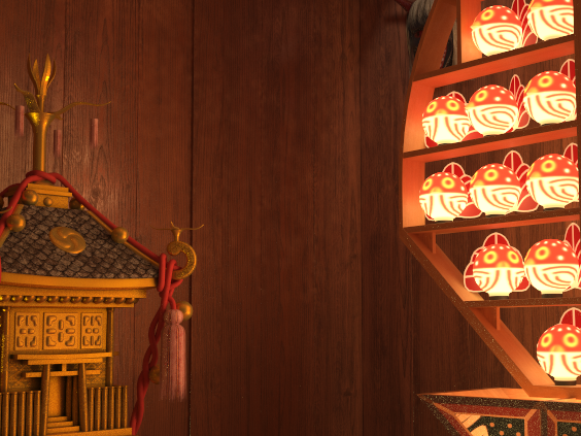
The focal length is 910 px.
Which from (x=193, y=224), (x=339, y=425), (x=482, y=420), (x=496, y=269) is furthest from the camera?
(x=339, y=425)

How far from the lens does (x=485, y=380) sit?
3117mm

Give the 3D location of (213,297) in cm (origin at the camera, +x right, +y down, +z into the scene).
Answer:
(-26, 27, 313)

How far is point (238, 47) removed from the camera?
331 centimetres

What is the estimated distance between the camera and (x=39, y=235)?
7.39 ft

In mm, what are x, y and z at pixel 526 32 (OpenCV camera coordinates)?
(651, -511, 2476)

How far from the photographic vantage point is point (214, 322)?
312cm

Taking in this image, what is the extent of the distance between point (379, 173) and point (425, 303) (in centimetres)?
57

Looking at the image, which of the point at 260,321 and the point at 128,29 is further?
the point at 260,321

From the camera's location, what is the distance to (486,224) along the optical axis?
2404 millimetres

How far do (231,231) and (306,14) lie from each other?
3.07 ft

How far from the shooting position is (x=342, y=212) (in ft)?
11.8

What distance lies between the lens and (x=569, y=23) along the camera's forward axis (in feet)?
7.56

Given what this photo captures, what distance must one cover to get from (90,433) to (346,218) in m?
1.60

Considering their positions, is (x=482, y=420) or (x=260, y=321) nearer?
(x=482, y=420)

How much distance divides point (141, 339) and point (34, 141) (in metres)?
0.80

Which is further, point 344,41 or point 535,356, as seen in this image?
point 344,41

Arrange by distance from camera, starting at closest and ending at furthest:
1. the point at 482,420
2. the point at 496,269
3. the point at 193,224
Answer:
the point at 482,420 → the point at 496,269 → the point at 193,224

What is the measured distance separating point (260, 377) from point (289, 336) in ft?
0.66

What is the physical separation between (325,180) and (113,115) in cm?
92

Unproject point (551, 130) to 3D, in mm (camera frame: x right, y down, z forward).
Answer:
(663, -223, 2274)

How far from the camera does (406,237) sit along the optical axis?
2617 mm

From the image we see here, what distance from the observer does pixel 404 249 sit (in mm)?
3457
